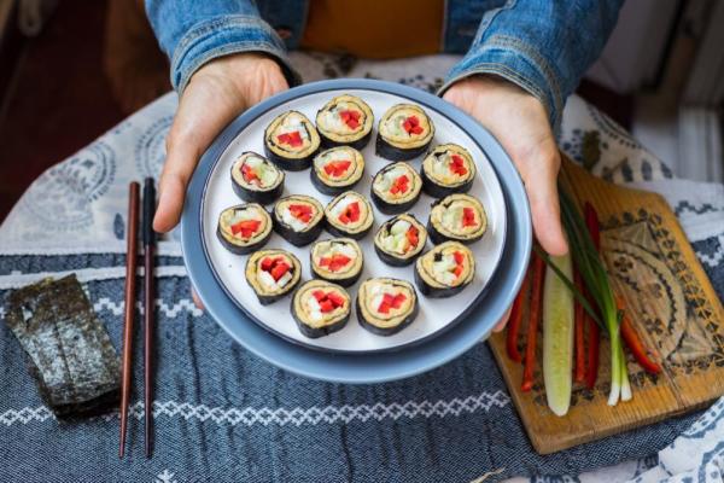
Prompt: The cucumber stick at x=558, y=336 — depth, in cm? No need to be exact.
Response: approximately 106 cm

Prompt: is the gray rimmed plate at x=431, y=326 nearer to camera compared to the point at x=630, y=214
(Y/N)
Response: Y

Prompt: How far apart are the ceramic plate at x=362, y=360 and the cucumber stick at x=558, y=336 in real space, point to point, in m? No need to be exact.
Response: approximately 0.19 m

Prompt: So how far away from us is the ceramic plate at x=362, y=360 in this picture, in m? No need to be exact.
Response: approximately 0.96 m

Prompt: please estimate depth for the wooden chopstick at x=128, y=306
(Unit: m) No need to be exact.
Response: approximately 1.04 m

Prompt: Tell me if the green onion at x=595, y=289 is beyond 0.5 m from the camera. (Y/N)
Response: Y

